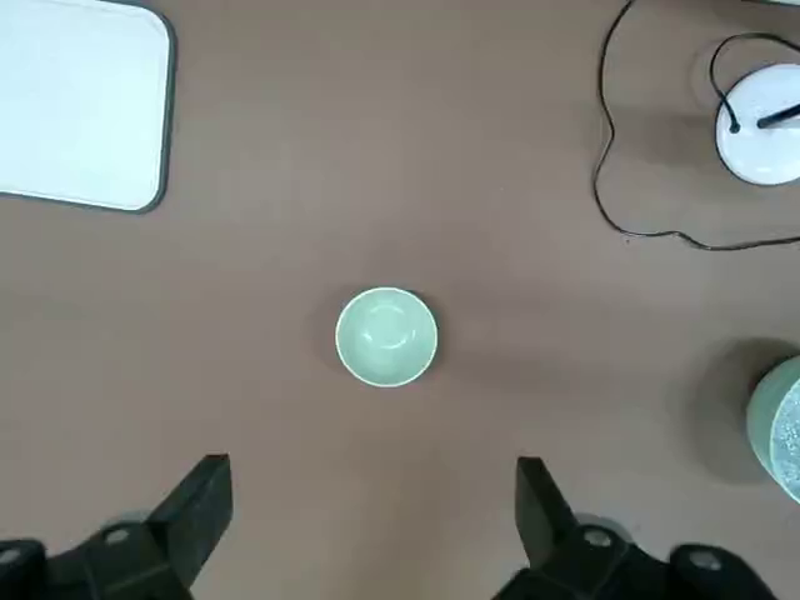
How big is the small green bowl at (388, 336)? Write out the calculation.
Physical span ≈ 12.7 cm
Edges: (335, 337), (436, 337)
Span in the image = 436 - 335 = 101 px
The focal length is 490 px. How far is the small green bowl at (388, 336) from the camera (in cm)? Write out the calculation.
Distance from the camera = focal length * physical span / span in the image = 490 * 12.7 / 101 = 61.6 cm
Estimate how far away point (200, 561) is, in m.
0.118
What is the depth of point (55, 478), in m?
0.660
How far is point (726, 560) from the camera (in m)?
0.088
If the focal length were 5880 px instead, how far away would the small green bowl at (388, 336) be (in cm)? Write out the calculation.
Distance from the camera = focal length * physical span / span in the image = 5880 * 12.7 / 101 = 739.4 cm
